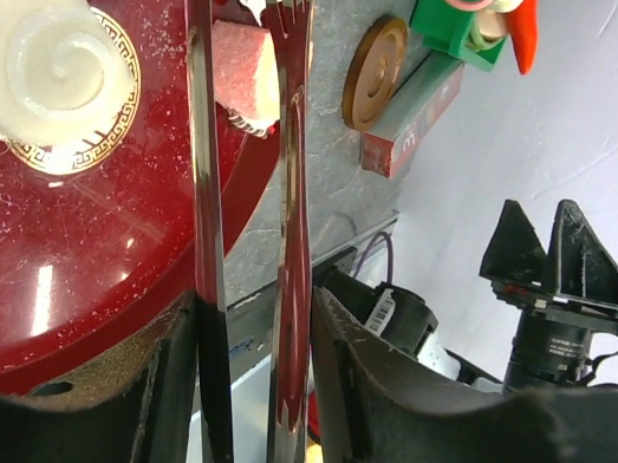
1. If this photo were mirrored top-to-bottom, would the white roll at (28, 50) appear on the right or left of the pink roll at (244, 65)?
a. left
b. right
a
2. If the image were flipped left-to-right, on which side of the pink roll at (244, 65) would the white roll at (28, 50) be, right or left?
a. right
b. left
a
